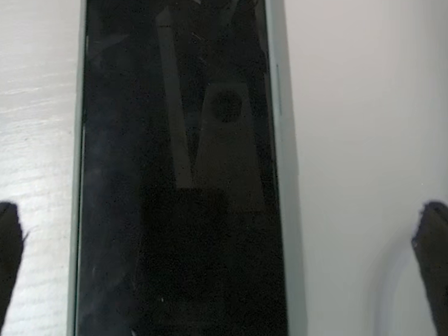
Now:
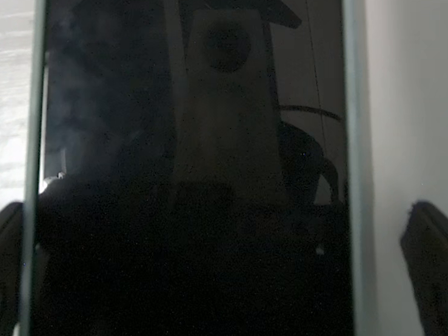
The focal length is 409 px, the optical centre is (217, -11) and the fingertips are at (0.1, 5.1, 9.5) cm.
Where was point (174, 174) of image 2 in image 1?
[179, 182]
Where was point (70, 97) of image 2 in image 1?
[102, 127]
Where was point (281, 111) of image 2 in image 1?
[258, 143]
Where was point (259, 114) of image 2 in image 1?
[248, 149]
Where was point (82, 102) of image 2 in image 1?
[110, 129]
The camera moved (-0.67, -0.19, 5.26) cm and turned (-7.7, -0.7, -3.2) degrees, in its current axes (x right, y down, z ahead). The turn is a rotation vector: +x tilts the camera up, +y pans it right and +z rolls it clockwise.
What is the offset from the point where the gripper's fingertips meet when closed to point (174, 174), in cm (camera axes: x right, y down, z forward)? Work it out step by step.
Match in image 1: (179, 182)
Lens distortion: small, but non-square pixels can throw off triangulation
Depth ≈ 9.2 cm
Right of the camera ≈ -1.0 cm
Down from the camera ≈ 3.9 cm
From the fingertips = (right, down, depth) - fingertips = (-1.0, 3.9, 9.2) - (0.1, 5.1, 9.5) = (-1.1, -1.2, -0.3) cm
Between the fingers? maybe
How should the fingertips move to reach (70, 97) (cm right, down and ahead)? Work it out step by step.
Match in image 1: (102, 127)
Lens distortion: small, but non-square pixels can throw off triangulation
Depth ≈ 9.5 cm
Right of the camera ≈ -3.4 cm
Down from the camera ≈ 2.3 cm
From the fingertips = (right, down, depth) - fingertips = (-3.4, 2.3, 9.5) - (0.1, 5.1, 9.5) = (-3.5, -2.8, 0.0) cm
Between the fingers? no
